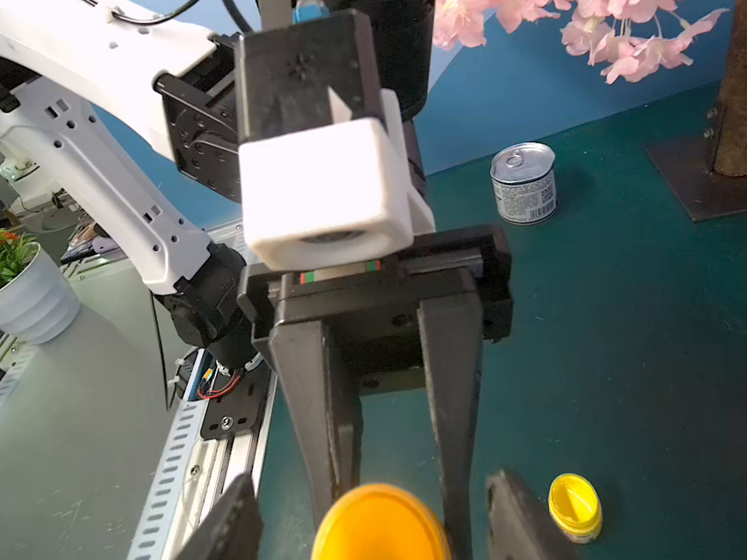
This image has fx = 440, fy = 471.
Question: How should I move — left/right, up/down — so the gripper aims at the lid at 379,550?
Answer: 0.3 cm right and 1.5 cm down.

